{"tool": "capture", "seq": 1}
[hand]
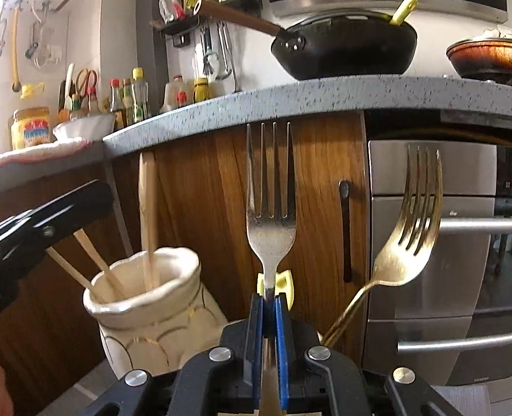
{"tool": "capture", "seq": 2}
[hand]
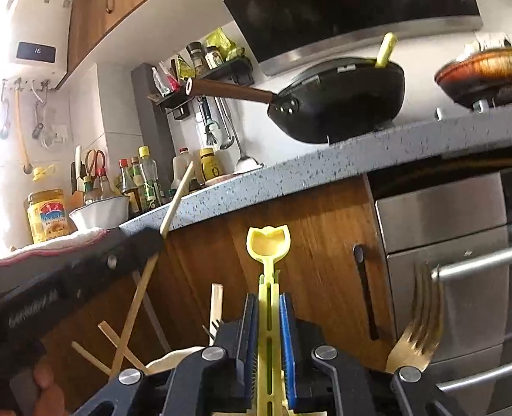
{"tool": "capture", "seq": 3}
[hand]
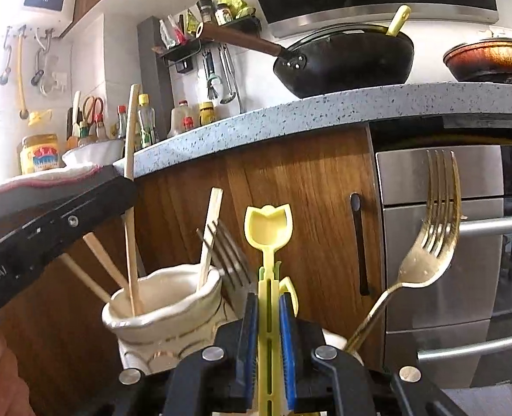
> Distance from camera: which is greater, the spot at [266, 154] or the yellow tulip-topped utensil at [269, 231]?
The spot at [266, 154]
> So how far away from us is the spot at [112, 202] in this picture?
0.121 m
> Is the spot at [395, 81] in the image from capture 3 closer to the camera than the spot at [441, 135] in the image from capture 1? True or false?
False
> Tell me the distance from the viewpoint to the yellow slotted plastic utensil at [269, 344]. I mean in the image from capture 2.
0.097 m
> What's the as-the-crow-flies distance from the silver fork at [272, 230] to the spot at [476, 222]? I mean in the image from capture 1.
0.308 m
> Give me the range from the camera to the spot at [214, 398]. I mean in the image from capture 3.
0.060 m
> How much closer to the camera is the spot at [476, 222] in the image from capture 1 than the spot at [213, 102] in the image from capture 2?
0.713 m
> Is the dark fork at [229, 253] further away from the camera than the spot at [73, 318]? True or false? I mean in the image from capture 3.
False
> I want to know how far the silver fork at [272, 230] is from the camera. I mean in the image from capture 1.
0.129 m
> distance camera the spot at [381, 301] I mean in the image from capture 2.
0.342 m
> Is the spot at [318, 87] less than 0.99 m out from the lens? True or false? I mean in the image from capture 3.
True
